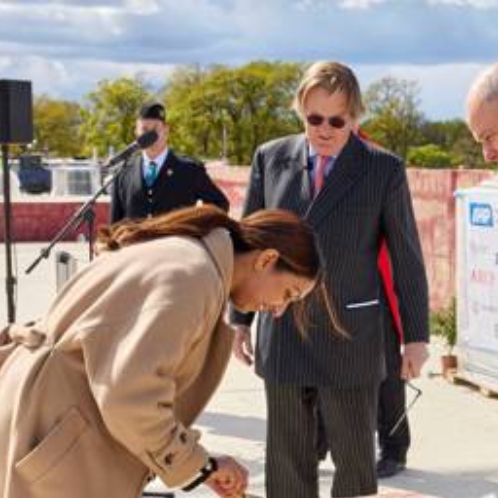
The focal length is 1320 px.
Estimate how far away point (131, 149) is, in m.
7.254
